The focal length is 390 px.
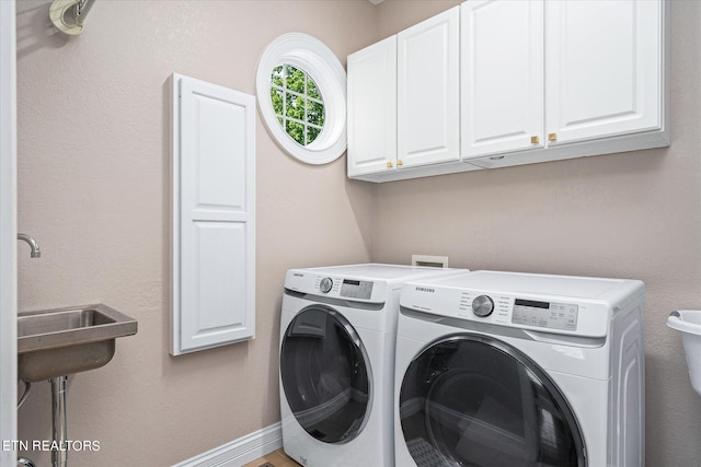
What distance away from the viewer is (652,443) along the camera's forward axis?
1.62m

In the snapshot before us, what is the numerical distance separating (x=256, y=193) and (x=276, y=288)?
54 centimetres

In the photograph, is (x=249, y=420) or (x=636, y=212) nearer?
(x=636, y=212)

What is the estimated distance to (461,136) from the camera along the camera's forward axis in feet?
6.32

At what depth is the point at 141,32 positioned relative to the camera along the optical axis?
5.52 ft

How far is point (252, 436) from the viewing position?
6.73 feet

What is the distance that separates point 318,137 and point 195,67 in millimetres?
899

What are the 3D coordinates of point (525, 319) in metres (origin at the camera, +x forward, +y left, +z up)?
(1.19, -0.53, -0.26)

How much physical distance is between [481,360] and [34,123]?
178cm

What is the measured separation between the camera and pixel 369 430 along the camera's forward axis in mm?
1594

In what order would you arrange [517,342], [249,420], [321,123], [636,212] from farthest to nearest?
[321,123], [249,420], [636,212], [517,342]

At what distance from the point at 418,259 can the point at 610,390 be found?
1.46 metres

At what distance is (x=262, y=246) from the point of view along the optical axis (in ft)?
6.91

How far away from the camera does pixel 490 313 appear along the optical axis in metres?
1.25

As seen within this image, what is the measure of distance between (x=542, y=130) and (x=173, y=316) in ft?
5.92

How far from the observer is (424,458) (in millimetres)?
1405

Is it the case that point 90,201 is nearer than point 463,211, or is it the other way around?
point 90,201

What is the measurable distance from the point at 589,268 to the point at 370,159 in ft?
4.23

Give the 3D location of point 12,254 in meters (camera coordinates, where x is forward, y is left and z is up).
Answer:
(0.87, 0.76, -0.05)

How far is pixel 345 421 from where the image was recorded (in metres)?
1.69

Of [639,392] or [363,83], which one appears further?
[363,83]

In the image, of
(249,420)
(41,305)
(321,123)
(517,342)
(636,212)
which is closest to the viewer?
(517,342)

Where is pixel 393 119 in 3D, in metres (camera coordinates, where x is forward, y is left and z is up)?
(2.23, -0.25, 0.65)
